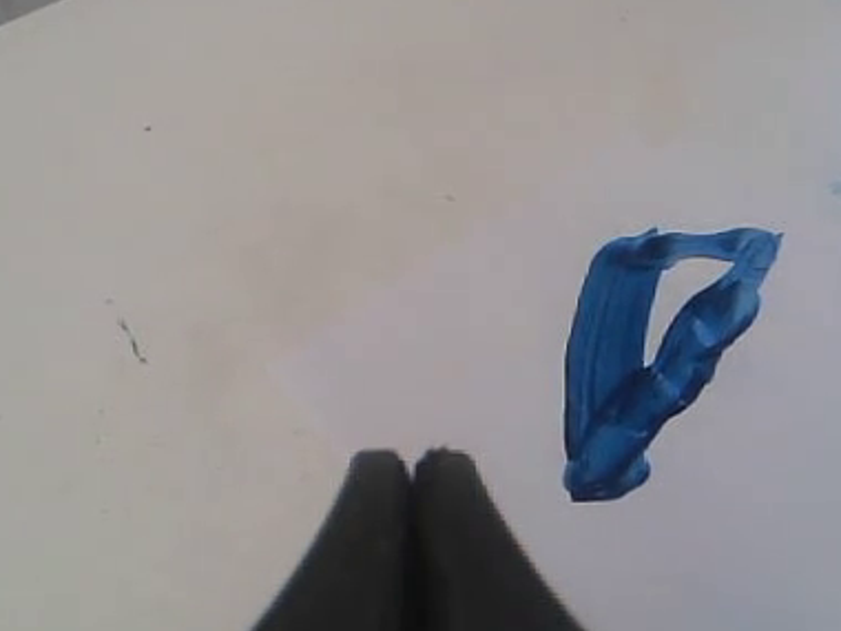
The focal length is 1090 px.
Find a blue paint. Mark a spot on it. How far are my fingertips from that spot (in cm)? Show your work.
Where the fingertips would meet: at (409, 531), depth ~ 12.0 cm
Blue paint: at (623, 399), depth ~ 39.1 cm
Ahead = object depth - fingertip depth = 39.1 - 12.0 = 27.1 cm
Right of the fingertips ~ 8.0 cm
Down from the fingertips ~ 2.5 cm
Distance = sqrt(ahead**2 + right**2 + down**2) = sqrt(27.1**2 + 8.0**2 + 2.5**2) = 28.4 cm
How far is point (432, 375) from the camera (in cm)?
41.7
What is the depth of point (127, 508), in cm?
39.8
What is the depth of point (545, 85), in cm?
52.5
